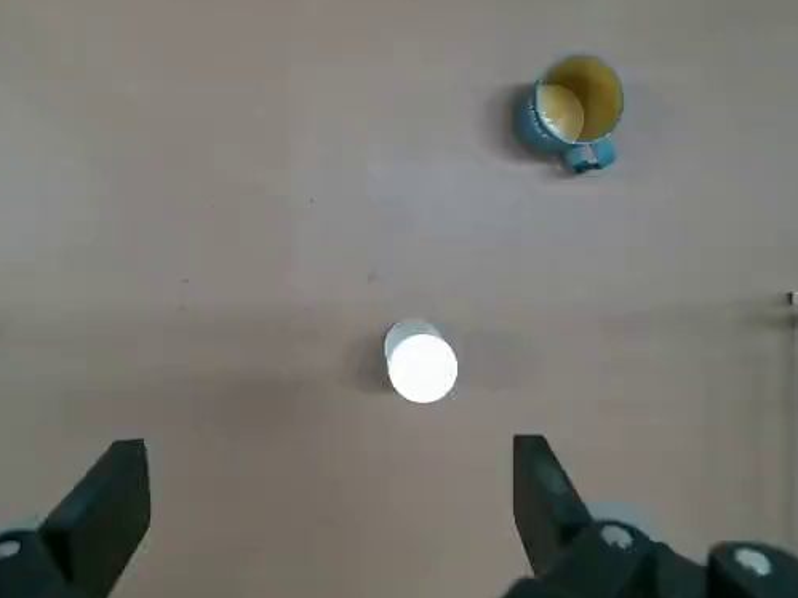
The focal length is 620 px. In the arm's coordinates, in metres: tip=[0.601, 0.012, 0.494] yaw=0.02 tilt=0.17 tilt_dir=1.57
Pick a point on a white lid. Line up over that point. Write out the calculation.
White lid: pixel (422, 360)
Spot straight below the gripper: (362, 300)
Offset right in the image ≈ 0.052 m
Offset up in the image ≈ -0.044 m
Image right, in the arm's axes = (cos(yaw), sin(yaw)) = (cos(0.02), sin(0.02)) = (1.000, 0.020)
Image up, in the arm's axes = (-sin(yaw), cos(yaw)) = (-0.020, 1.000)
Move = offset right × image right + offset up × image up = 0.052 × (1.000, 0.020) + (-0.044) × (-0.020, 1.000) = (0.053, -0.043) m
Target = tip + move = (0.601, 0.012) + (0.053, -0.043) = (0.654, -0.031) m
Distance to move = √(0.053² + (-0.043)²) = 0.068 m
Lined up already (within 0.02 m)? 0.068 ≥ 0.02, so no
